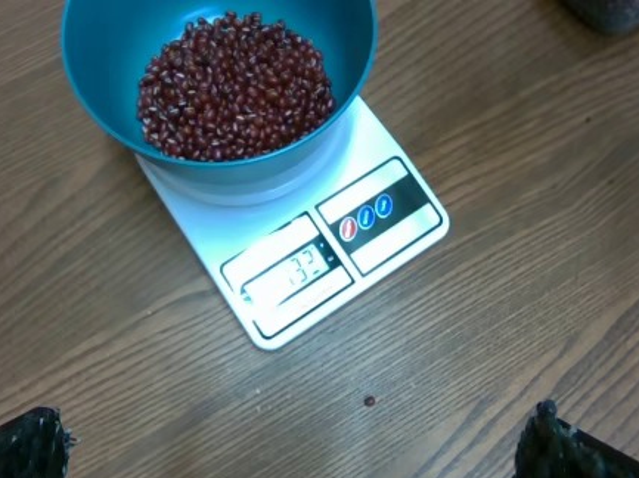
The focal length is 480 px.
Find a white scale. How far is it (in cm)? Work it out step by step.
Position in the image: (295, 250)
Endpoints: (200, 259), (390, 134)
Size in pixels = √((390 − 200)² + (259 − 134)²) = 227 px
True size ≈ 15.2 cm
Depth = focal length × true size ÷ size in pixels = 480 × 15.2 ÷ 227 = 32.1 cm
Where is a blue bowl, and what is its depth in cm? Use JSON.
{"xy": [115, 30], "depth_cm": 28.3}
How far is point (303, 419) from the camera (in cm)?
29.8
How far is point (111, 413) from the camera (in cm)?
29.7
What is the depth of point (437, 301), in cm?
31.8
